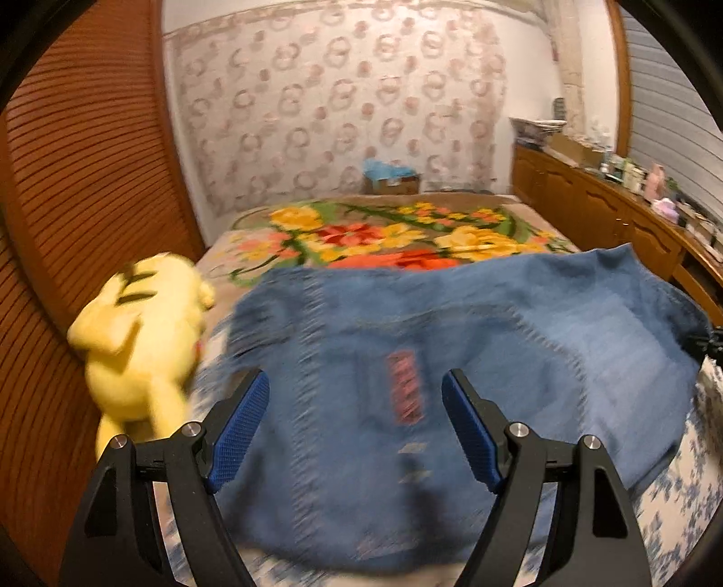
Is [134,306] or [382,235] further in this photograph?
[382,235]

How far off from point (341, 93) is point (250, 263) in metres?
1.347

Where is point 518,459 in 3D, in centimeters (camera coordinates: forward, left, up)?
(5.6, -4.4, -4.1)

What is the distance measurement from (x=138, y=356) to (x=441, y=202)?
123.4 cm

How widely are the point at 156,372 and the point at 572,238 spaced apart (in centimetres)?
191.8

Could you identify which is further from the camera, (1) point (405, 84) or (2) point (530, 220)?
(1) point (405, 84)

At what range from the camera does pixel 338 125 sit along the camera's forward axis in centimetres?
150.4

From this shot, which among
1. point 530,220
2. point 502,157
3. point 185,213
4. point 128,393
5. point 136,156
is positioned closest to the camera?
point 128,393

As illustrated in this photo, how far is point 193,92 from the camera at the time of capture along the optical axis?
3.902ft

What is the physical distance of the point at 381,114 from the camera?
148.3 cm

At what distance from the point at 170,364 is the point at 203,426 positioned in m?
0.373

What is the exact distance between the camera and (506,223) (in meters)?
1.003

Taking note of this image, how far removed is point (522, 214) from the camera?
3.574 feet

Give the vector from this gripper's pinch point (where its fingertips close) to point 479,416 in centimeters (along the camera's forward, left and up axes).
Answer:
(-5.3, -4.0, -0.1)

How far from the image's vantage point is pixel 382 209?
110.7 cm

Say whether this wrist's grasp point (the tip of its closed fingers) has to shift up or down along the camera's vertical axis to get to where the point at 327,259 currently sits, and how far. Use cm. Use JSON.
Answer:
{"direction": "up", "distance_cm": 16.5}

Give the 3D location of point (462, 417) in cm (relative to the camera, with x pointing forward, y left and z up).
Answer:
(8.7, -3.8, -3.9)

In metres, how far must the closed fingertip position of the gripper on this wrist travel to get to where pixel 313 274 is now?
0.118

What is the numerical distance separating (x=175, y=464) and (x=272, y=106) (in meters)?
1.887

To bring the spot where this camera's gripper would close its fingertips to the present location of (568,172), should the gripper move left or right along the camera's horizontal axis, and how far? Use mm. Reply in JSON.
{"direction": "right", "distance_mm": 1278}

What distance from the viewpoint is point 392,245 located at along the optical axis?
85.8 centimetres

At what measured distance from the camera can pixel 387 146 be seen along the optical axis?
1.619m

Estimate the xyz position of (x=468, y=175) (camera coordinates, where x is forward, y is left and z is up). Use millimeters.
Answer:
(1736, -822, 924)

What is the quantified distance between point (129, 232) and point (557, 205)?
6.832ft

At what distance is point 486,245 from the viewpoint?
0.841 metres

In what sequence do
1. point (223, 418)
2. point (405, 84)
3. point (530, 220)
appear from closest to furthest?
1. point (223, 418)
2. point (530, 220)
3. point (405, 84)
